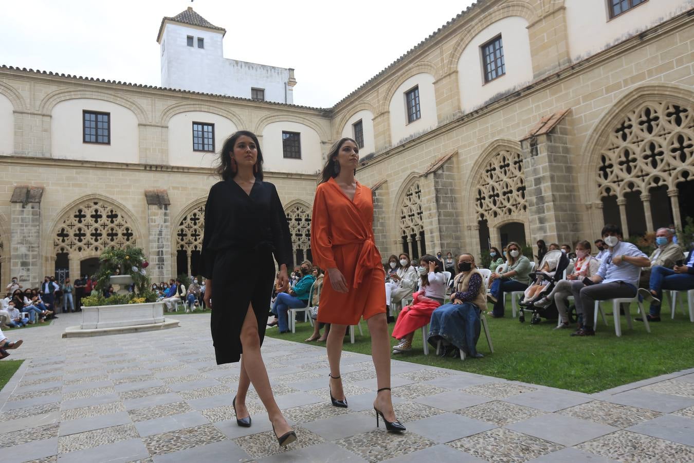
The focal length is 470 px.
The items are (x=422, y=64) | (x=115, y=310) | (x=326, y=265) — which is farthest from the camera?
(x=422, y=64)

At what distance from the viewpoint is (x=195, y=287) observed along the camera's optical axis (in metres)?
18.2

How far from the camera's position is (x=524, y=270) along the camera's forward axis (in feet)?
26.8

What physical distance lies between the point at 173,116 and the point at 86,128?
359cm

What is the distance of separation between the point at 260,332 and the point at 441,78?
16.5 m

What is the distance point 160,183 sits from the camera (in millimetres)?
20578

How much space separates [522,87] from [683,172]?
5.13 meters

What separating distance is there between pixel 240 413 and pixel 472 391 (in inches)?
65.6

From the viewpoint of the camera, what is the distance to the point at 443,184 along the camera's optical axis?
16578 mm

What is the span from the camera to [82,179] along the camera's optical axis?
1919 centimetres

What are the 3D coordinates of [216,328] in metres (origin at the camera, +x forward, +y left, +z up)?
(2.71, 0.76, -0.57)

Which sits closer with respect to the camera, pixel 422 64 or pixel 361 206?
pixel 361 206

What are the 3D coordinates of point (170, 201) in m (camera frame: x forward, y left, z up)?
(20.44, 7.75, 1.30)

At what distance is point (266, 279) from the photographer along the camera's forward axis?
2857 millimetres

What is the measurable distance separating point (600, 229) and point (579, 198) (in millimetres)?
1002

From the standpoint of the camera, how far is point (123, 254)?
1148cm

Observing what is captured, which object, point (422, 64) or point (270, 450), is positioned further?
point (422, 64)

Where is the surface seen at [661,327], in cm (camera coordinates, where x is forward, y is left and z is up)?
(595, -402, -122)

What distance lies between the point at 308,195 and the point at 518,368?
65.7 ft

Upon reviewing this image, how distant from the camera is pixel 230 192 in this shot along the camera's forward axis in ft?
9.46

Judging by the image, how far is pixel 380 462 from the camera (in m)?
2.20

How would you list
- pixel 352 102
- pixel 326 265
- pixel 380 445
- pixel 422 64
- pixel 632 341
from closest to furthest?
pixel 380 445 < pixel 326 265 < pixel 632 341 < pixel 422 64 < pixel 352 102

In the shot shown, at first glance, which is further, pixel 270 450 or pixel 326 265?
pixel 326 265
